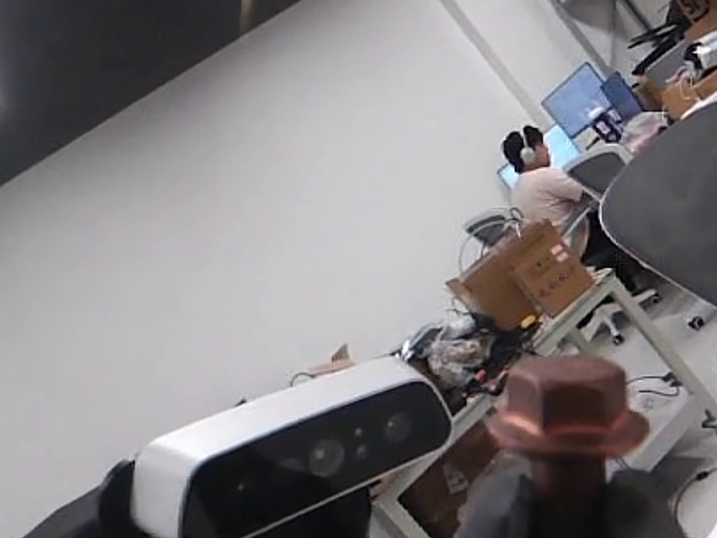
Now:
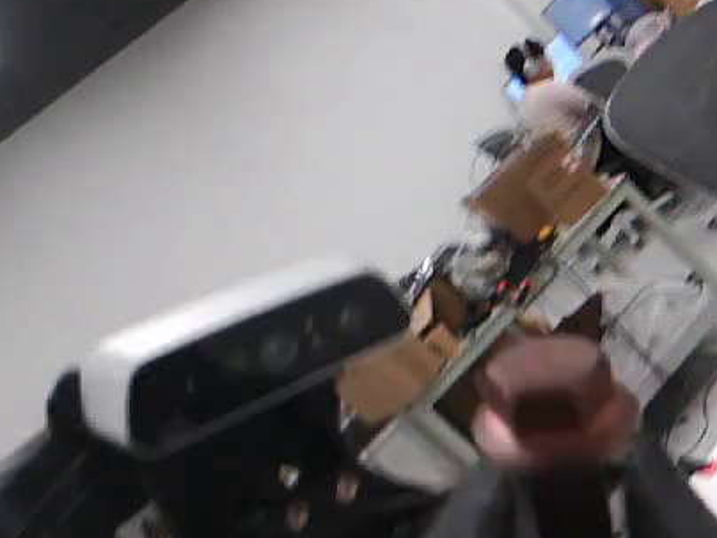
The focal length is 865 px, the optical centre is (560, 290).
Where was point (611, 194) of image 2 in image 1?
[596, 287]
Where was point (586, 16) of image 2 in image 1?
[585, 109]
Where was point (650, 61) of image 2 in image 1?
[647, 157]
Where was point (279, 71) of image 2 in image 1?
[279, 140]
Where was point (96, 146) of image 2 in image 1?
[88, 200]
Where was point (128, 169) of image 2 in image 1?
[117, 225]
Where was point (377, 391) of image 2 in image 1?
hidden
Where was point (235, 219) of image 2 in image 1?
[219, 281]
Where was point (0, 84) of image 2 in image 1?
out of view
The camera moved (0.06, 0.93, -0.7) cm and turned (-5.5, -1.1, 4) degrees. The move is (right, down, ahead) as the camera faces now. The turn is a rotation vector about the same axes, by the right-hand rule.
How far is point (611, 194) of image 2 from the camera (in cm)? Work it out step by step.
In image 1: (596, 287)
Lens distortion: small
Without the rotation = (596, 287) rotated by (5.5, 1.1, -4) degrees = (610, 201)
Disparity in y = 201 − 194 = 7 px, too small to triangulate
Depth ≈ 229.3 cm
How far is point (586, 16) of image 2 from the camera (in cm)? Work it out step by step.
In image 1: (585, 109)
Lens distortion: small
Without the rotation = (585, 109) rotated by (5.5, 1.1, -4) degrees = (587, 18)
Disparity in y = 18 − 16 = 2 px, too small to triangulate
Depth ≈ 362.5 cm
